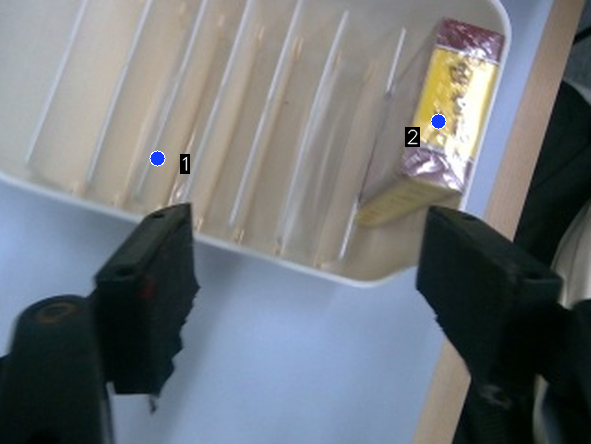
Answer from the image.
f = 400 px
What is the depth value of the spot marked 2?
136 mm
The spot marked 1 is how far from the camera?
231 mm
